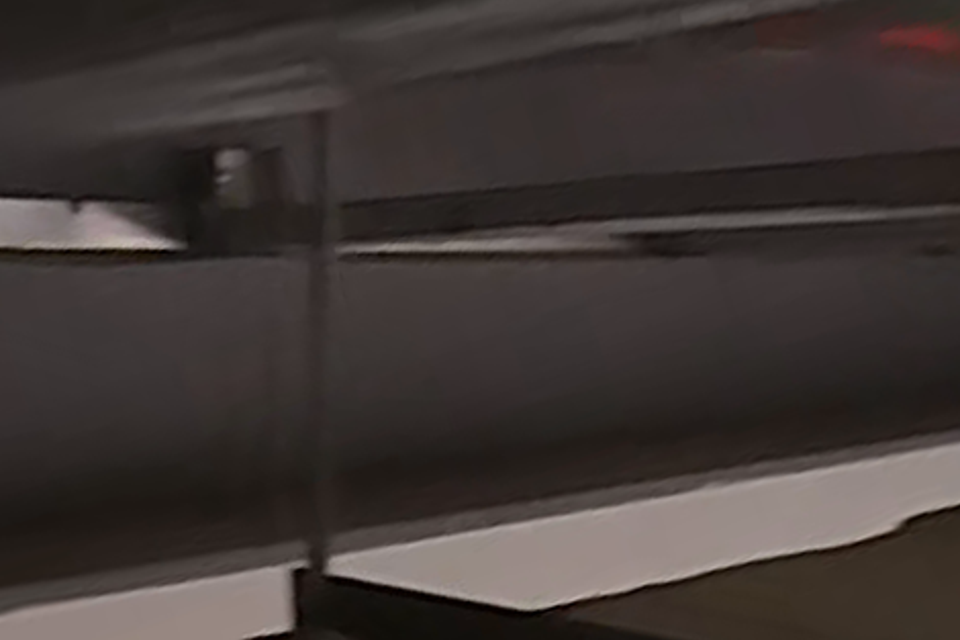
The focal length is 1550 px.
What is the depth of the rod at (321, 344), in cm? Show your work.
Edge pixels: (324, 107), (318, 580)
Actual size: about 15.2 cm
Size in pixels = sqrt((324 - 318)^2 + (580 - 107)^2) = 473 px
Depth = focal length * actual size / size in pixels = 1550 * 15.2 / 473 = 49.8 cm
